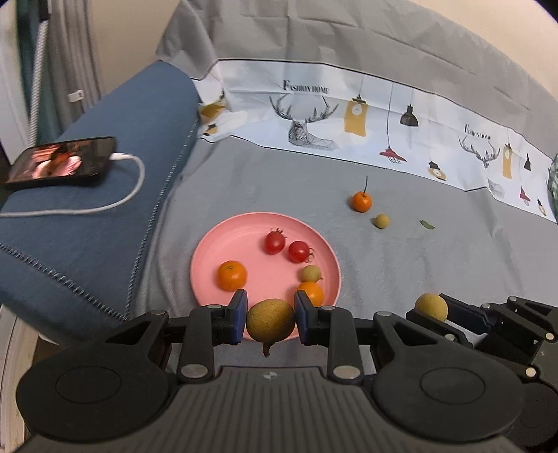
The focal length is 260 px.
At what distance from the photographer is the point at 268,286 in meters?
0.345

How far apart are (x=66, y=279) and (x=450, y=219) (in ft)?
2.198

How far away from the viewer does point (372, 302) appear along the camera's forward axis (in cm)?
34.9

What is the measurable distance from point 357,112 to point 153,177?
1.850ft

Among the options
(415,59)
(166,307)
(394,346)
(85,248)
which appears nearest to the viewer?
(394,346)

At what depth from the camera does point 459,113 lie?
61.0 centimetres

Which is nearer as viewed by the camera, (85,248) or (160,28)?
(85,248)

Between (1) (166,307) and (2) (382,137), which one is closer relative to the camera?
(1) (166,307)

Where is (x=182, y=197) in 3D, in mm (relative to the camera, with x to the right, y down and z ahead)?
(-148, -59, 410)

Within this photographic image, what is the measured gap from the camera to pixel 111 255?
242 millimetres

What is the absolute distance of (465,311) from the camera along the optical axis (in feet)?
0.496

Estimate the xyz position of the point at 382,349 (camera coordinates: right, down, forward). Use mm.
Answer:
(38, 41, 79)

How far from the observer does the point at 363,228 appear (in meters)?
0.444

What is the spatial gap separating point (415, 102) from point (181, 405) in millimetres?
833

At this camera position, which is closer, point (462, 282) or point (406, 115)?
point (462, 282)

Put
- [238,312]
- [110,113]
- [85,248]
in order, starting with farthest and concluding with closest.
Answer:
1. [110,113]
2. [85,248]
3. [238,312]

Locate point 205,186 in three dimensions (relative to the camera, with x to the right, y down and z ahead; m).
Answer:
(-0.119, -0.083, 0.446)

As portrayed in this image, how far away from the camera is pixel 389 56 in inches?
21.25

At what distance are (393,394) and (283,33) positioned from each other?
28.39 inches

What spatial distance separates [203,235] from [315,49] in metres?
0.551

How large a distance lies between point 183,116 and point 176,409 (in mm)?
530

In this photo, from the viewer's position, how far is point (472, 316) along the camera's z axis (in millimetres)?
145

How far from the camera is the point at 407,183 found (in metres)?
0.547
